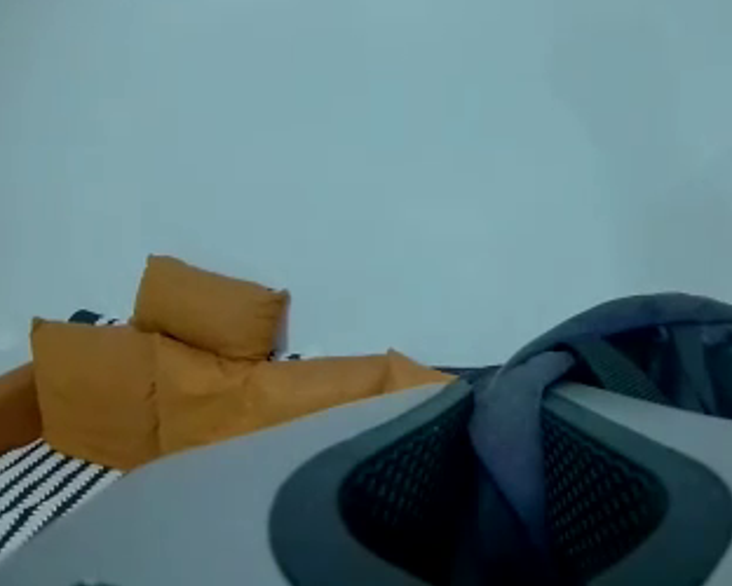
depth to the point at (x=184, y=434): 721 mm.
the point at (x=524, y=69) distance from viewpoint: 553 mm.
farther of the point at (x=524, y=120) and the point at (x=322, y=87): The point at (x=322, y=87).
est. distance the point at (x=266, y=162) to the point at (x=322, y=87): 204 mm.
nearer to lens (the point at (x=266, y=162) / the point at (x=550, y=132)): The point at (x=550, y=132).
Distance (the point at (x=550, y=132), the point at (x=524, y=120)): 59 mm.
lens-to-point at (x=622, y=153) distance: 546 mm.
